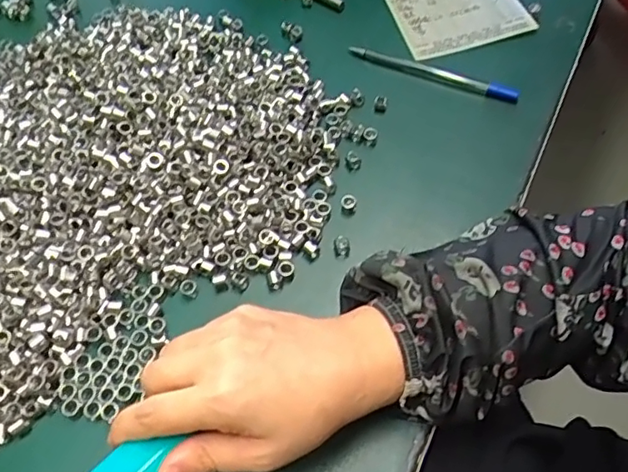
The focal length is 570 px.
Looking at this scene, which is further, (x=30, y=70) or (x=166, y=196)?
(x=30, y=70)

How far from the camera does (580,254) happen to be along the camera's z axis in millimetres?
306

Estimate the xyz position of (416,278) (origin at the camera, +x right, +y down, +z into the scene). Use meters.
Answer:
(0.054, 0.022, 0.298)

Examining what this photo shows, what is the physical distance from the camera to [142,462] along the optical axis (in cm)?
26.9

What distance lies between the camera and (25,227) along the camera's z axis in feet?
1.23

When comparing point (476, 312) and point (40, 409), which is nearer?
point (476, 312)

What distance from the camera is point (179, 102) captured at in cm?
43.0

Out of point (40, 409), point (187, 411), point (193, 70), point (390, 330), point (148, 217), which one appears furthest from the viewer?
point (193, 70)

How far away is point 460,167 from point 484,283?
150 millimetres

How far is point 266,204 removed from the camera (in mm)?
388

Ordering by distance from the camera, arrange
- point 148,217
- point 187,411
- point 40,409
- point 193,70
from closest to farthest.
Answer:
point 187,411 → point 40,409 → point 148,217 → point 193,70

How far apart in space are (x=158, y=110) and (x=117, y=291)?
14.6 centimetres

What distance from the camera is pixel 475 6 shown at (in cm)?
51.2

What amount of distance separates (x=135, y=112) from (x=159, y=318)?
0.17m

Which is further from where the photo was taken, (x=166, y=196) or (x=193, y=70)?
(x=193, y=70)

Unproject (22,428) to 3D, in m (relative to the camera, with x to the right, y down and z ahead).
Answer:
(-0.168, 0.111, 0.326)

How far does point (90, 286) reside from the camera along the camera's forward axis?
36.3 cm

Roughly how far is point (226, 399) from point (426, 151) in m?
0.26

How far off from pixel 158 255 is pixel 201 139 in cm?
9.0

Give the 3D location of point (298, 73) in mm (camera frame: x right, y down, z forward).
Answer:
(-13, -132, 460)

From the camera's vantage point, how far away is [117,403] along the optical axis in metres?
0.33

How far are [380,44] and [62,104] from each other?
26.5 centimetres

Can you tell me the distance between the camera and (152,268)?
37.1 cm
